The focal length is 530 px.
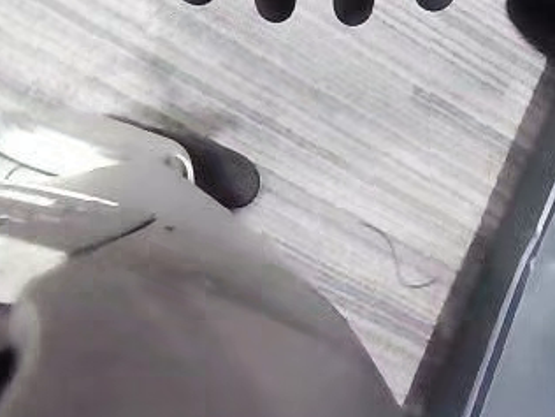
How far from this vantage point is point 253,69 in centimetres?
61.2

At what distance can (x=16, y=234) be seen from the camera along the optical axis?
0.146 metres

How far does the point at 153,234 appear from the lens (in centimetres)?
19.1

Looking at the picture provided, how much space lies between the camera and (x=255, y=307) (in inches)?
5.57

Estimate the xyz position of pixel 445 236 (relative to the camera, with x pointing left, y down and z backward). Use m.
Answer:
(-0.206, 0.034, -0.644)

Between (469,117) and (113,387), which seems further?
(469,117)

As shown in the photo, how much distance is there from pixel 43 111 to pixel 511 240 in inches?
20.59

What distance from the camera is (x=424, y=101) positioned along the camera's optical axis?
642mm

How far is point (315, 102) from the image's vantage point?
2.044 feet

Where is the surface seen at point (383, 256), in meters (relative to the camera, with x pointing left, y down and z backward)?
(-0.127, 0.055, -0.633)

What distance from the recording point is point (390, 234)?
0.635 meters

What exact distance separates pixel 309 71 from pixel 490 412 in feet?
1.324

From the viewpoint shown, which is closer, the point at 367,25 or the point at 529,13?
the point at 529,13

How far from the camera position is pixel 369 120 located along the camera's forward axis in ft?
2.075

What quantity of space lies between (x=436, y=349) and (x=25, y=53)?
56.4 cm

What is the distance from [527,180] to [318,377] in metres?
0.570

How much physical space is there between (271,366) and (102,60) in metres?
0.542

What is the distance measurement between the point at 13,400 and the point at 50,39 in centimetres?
57.0

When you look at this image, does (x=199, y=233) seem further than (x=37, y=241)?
Yes

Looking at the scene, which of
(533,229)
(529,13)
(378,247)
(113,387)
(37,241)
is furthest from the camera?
(378,247)

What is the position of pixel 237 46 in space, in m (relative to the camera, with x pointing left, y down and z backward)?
(0.046, -0.189, -0.610)

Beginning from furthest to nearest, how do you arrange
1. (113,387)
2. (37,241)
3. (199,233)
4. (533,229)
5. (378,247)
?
1. (378,247)
2. (533,229)
3. (199,233)
4. (37,241)
5. (113,387)

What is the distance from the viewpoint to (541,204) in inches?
20.98
